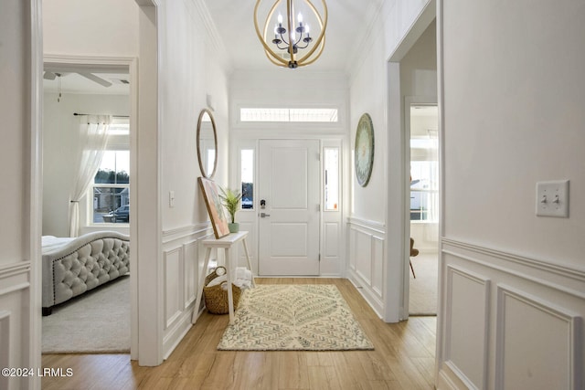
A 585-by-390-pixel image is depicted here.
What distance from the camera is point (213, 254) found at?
3.72 meters

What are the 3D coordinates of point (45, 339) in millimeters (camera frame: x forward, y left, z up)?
(2555, 1945, -1136)

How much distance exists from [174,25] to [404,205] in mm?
2503

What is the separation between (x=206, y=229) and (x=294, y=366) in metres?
1.71

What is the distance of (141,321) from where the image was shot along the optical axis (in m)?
2.18

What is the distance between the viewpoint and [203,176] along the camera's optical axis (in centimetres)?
335

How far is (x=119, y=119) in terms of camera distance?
561 centimetres

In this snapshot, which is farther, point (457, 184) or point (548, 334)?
point (457, 184)

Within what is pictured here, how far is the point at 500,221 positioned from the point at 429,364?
134 cm

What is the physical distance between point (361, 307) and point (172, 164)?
235 centimetres

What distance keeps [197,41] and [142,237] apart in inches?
80.1

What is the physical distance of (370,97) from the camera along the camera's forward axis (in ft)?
11.8

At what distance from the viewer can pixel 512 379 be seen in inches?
51.0

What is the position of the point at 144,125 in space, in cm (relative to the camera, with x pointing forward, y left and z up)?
(221, 100, 47)

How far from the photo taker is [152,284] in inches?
86.0

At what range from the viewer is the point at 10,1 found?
40.6 inches

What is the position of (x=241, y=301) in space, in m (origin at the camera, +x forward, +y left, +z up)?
(3.51, 0.55, -1.16)

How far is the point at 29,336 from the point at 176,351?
1.45 meters

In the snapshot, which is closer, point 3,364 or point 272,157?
point 3,364

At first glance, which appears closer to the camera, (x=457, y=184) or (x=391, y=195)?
(x=457, y=184)

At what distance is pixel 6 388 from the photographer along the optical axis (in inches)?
40.3

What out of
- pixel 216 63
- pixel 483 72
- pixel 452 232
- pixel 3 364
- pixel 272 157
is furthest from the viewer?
pixel 272 157

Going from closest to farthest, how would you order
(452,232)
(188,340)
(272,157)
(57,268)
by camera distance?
1. (452,232)
2. (188,340)
3. (57,268)
4. (272,157)
